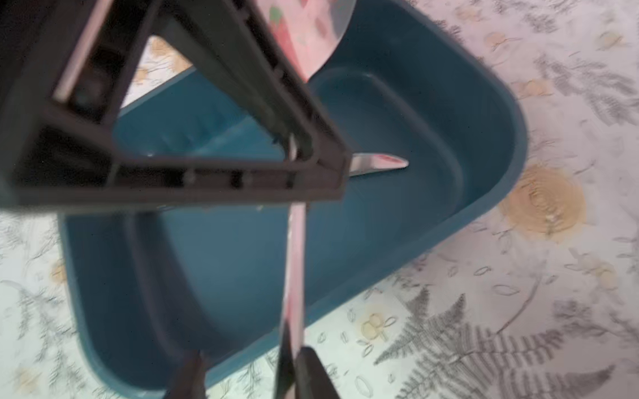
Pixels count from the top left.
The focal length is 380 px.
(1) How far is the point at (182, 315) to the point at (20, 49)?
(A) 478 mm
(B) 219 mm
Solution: B
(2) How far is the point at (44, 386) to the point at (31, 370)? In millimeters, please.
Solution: 15 mm
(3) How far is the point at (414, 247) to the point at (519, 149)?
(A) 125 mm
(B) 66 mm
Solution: B
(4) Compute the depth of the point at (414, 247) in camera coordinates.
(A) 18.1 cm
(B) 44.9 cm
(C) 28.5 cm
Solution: A
